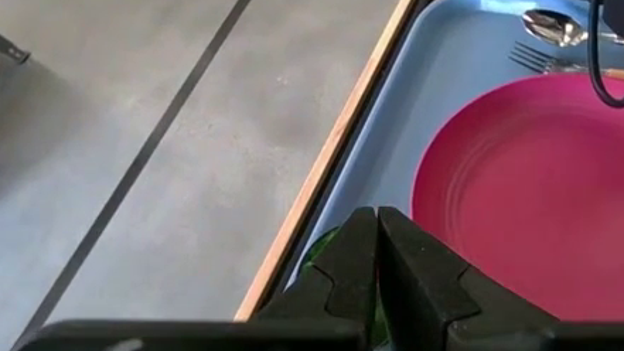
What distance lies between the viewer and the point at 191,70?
2029mm

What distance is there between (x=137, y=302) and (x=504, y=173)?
4.793 ft

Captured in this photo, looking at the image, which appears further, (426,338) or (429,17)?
(429,17)

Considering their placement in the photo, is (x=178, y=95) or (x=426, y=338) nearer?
(x=426, y=338)

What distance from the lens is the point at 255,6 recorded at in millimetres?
2068

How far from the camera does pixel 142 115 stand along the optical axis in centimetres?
201.6

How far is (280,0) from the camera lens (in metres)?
2.016

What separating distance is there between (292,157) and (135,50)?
46.60 inches

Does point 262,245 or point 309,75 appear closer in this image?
point 262,245

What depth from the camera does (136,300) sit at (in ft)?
5.222

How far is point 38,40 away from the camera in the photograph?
265.4cm

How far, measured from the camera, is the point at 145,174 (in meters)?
1.842

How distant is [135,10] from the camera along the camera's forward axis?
2.442m

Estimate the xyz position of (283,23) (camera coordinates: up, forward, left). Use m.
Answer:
(0.652, 1.940, 0.120)

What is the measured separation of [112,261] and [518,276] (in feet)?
5.329

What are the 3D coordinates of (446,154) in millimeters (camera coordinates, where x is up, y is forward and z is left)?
(20, 427, -127)

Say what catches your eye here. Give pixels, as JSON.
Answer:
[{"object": "cup", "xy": [319, 248]}]

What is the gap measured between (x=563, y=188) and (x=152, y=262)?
149.4 cm
